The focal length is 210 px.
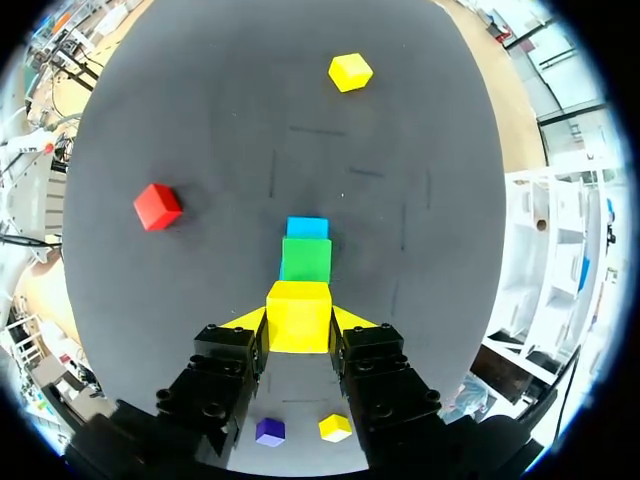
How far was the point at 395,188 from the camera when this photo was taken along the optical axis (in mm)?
194

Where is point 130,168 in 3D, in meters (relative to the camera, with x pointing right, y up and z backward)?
(-0.193, 0.071, -0.164)

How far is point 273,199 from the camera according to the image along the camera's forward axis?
0.601 ft

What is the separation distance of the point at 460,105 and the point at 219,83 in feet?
1.029

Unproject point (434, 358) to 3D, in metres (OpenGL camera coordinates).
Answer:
(0.177, -0.175, -0.216)

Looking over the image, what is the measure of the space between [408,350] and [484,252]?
167 mm

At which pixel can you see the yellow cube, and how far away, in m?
(297, 313), 0.094 m

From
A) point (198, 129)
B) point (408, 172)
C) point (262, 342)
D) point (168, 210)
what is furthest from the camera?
point (408, 172)

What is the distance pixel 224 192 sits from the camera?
178 mm

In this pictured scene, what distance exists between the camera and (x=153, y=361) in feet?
0.581

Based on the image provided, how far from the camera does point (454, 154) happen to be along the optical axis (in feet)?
0.657

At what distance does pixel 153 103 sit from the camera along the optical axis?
0.161 meters

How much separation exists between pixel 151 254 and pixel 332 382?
0.800 ft

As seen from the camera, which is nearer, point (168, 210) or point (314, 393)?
point (168, 210)

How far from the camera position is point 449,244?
20.5cm

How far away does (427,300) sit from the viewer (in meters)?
0.206

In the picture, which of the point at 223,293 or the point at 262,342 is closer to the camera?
the point at 262,342

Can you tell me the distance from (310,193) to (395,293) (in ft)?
0.438
